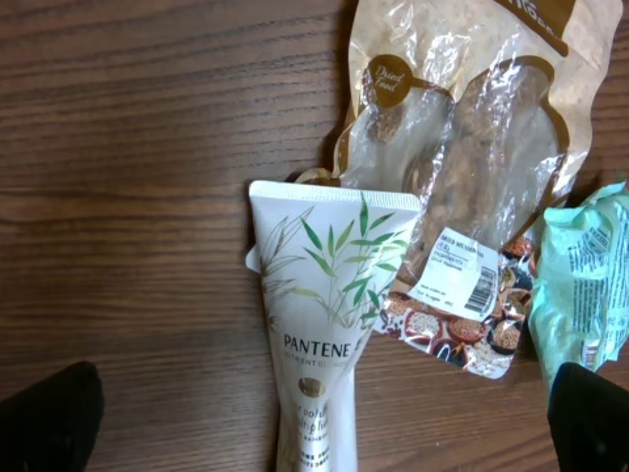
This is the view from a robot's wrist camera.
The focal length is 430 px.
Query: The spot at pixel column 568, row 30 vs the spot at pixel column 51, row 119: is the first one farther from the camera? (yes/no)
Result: Yes.
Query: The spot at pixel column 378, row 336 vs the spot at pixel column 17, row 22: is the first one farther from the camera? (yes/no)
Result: Yes.
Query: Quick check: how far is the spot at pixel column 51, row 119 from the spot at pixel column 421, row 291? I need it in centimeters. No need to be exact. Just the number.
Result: 19
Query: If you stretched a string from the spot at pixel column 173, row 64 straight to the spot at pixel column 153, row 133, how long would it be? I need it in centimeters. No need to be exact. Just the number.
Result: 3
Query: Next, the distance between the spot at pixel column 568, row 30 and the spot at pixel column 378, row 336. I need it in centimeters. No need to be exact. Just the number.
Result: 20
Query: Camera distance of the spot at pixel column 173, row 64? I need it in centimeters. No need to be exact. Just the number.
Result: 20
